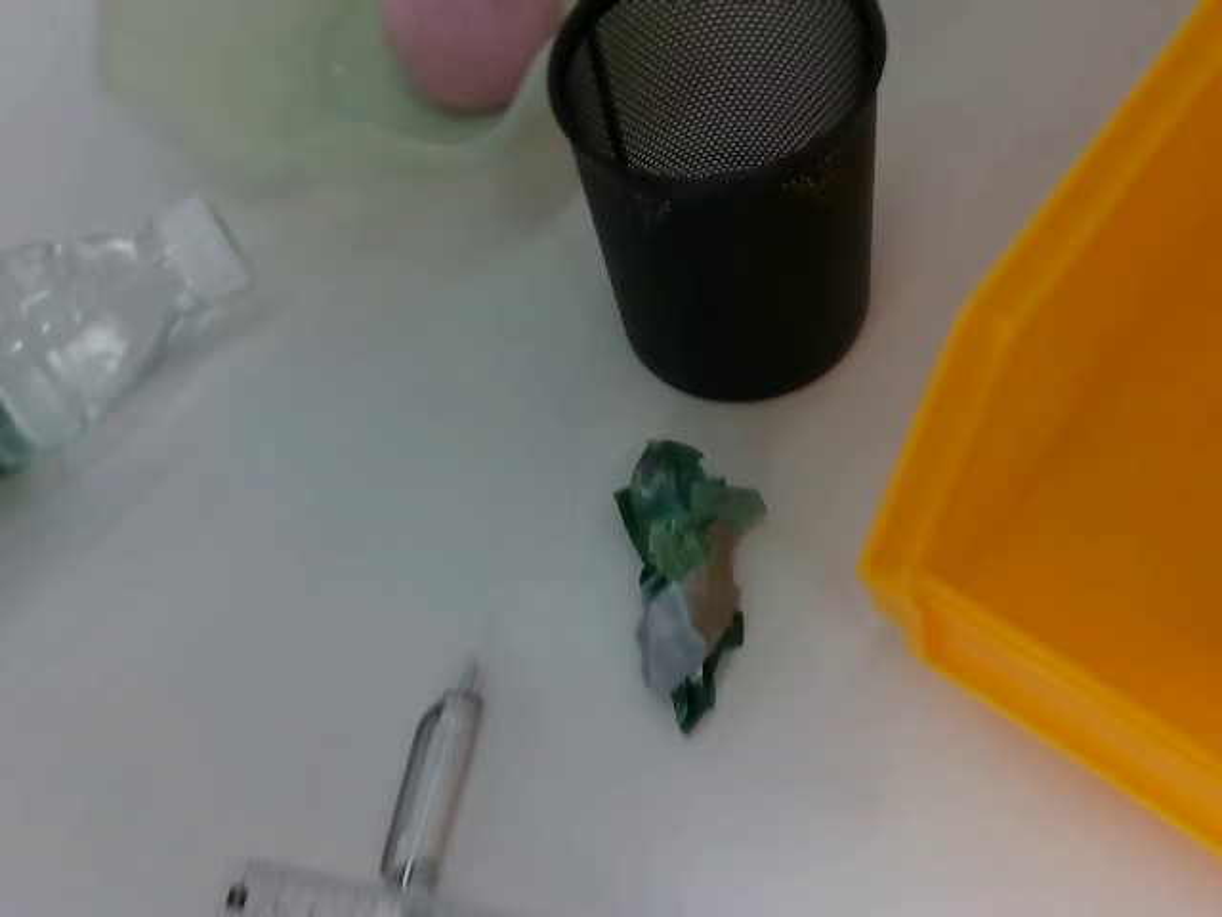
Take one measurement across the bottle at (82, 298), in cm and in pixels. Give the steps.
Actual size ≈ 5.1 cm
Edge pixels: (51, 244), (132, 386)
Size in the image = sqrt((132 - 51)^2 + (386 - 244)^2) = 163 px
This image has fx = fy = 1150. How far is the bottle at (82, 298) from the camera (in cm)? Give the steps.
Depth = focal length * actual size / size in the image = 1150 * 5.1 / 163 = 36.0 cm
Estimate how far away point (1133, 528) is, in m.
0.308
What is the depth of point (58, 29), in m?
0.494
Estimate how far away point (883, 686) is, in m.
0.306
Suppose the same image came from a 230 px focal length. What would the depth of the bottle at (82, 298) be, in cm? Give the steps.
Depth = focal length * actual size / size in the image = 230 * 5.1 / 163 = 7.2 cm
